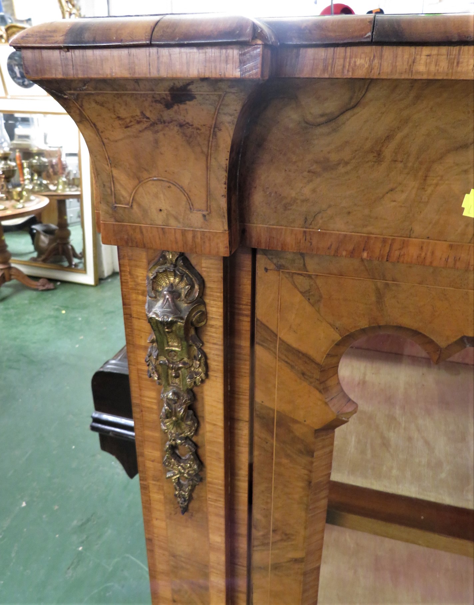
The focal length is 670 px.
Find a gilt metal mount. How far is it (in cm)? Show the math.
Pixel: (178, 361)
Endpoints: (172, 253), (183, 512)
Span in the image = sqrt((183 - 172)^2 + (512 - 253)^2) = 259 px
True span: about 17.5 cm
Distance from the camera = focal length * true span / span in the image = 670 * 17.5 / 259 = 45.3 cm
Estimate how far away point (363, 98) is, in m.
0.37
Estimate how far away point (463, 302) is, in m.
0.40
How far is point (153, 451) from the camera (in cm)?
51.5
